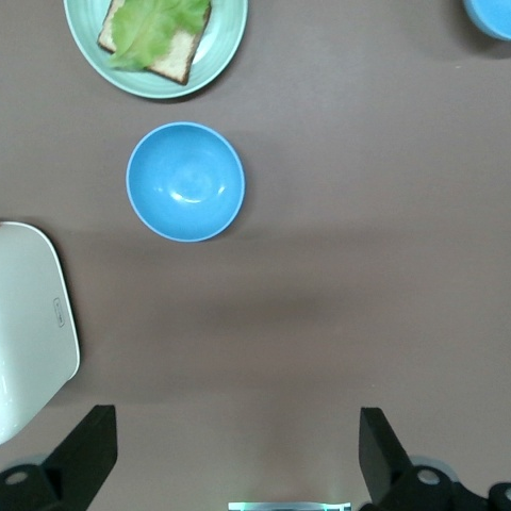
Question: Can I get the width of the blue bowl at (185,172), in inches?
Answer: Roughly 5.3 in

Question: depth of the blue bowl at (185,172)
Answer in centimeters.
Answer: Roughly 50.8 cm

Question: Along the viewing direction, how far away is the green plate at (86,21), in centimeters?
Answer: Roughly 46.3 cm

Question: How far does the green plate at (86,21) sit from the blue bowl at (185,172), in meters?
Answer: Roughly 0.198 m

